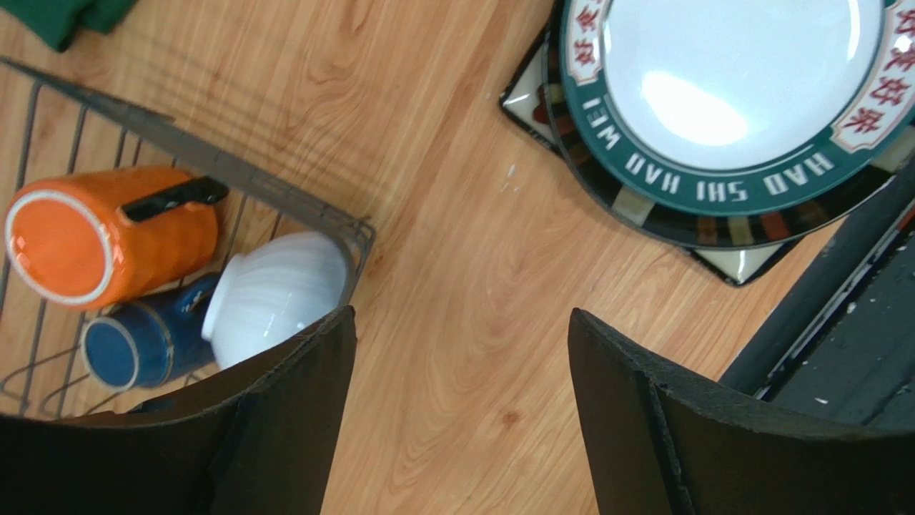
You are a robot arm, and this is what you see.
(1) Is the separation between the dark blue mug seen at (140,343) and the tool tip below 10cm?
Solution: no
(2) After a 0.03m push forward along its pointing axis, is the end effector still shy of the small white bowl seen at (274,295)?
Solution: yes
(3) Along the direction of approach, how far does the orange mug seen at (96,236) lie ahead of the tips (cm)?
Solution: 10.3
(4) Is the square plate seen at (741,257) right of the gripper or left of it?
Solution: right
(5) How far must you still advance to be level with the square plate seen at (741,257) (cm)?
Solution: 11.8
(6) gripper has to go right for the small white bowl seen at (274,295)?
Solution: no
